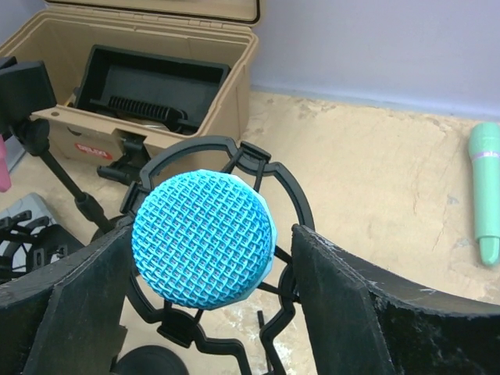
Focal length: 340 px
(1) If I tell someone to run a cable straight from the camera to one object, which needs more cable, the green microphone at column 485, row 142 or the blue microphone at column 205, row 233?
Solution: the green microphone
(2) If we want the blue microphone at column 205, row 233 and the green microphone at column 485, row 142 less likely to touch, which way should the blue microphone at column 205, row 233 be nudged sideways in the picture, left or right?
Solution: left
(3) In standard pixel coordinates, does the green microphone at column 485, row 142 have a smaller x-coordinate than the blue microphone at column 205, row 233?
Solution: no
